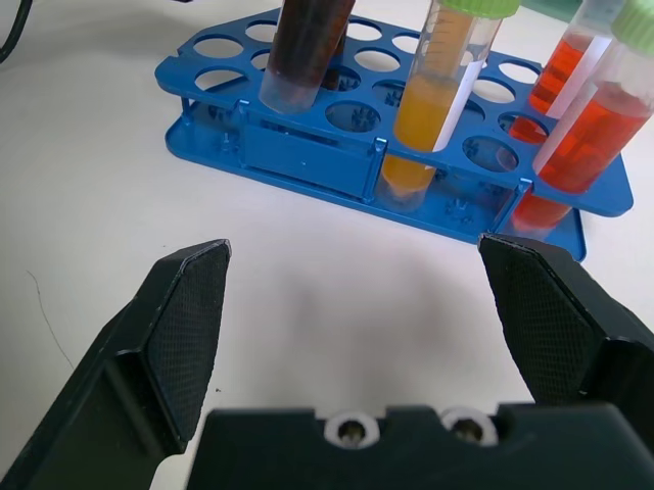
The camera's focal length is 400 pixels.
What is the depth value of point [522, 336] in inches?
3.3

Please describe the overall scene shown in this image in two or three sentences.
A blue rack holding several tubes of coloured liquid stands on a white surface, with dark, orange-yellow and red contents visible. The black jaws of a gripper extend into the view from the lower part of the image, and the area of the surface between them is largely empty.

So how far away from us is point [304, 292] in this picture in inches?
7.3

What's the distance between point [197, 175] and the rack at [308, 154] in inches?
2.6

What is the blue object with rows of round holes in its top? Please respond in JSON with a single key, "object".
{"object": "test tube rack"}

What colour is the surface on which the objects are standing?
White or off-white

